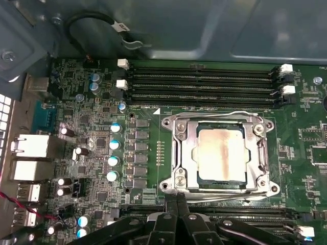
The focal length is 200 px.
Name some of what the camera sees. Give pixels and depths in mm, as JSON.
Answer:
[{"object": "locking lever", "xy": [235, 194], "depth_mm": 170}, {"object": "cpu cover", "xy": [186, 148], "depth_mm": 174}]

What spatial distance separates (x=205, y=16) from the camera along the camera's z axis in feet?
0.474

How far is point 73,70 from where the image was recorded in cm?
19.5

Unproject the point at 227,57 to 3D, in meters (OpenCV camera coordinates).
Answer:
(0.062, -0.064, 0.192)

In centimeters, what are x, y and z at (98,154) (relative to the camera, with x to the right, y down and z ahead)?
(-5.7, 2.6, 17.8)

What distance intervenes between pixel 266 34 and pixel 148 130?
0.408 ft

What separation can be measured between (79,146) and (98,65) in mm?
80

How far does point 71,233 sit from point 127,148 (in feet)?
0.270

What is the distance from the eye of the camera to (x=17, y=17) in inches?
4.54

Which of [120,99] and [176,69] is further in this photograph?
[176,69]

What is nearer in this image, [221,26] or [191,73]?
[221,26]

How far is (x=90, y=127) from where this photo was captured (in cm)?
18.3

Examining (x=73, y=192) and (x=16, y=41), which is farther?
(x=73, y=192)

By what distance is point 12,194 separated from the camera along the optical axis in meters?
0.151

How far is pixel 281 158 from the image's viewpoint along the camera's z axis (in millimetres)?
179

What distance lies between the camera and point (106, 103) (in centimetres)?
18.7

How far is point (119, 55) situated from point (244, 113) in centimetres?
13.0

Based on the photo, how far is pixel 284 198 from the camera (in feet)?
0.565
